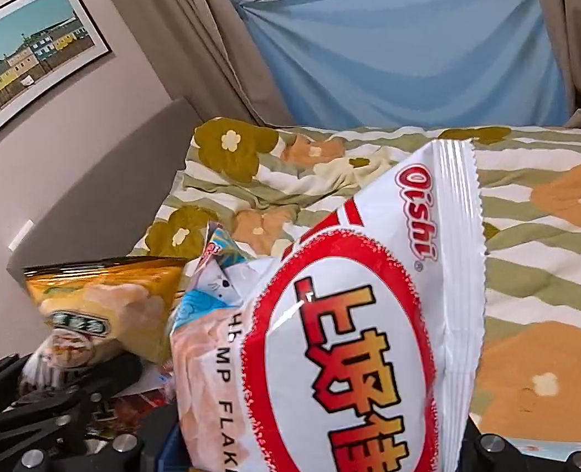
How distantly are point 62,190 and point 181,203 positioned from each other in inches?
19.82

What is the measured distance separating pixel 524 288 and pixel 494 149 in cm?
47.8

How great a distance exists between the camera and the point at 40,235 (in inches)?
38.72

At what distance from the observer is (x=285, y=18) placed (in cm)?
124.9

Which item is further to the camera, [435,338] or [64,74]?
[64,74]

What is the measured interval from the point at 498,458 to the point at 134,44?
71.53 inches

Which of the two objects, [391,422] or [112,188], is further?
[112,188]

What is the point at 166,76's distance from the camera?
1.460 meters

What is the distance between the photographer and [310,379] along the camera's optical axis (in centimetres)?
6.6

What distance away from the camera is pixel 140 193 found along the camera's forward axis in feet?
4.197

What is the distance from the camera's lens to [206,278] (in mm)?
112

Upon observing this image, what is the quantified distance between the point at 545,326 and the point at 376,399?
1.979 feet

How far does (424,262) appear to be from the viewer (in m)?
0.070

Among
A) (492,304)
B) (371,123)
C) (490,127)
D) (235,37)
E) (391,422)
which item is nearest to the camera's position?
(391,422)

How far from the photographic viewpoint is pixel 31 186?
1.004 m

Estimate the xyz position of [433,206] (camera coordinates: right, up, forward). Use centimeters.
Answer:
(3.3, 0.7, 7.3)

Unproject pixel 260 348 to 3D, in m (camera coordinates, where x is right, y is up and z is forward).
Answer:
(-0.007, -0.024, 0.070)
